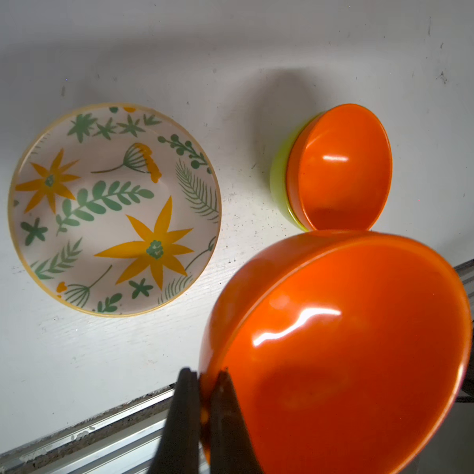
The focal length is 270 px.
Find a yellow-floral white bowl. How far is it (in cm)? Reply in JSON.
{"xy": [115, 203], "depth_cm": 20.0}
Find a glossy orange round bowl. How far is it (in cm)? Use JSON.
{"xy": [339, 334], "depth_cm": 13.6}
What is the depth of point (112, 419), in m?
0.281
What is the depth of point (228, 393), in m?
0.081
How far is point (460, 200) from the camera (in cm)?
42.5
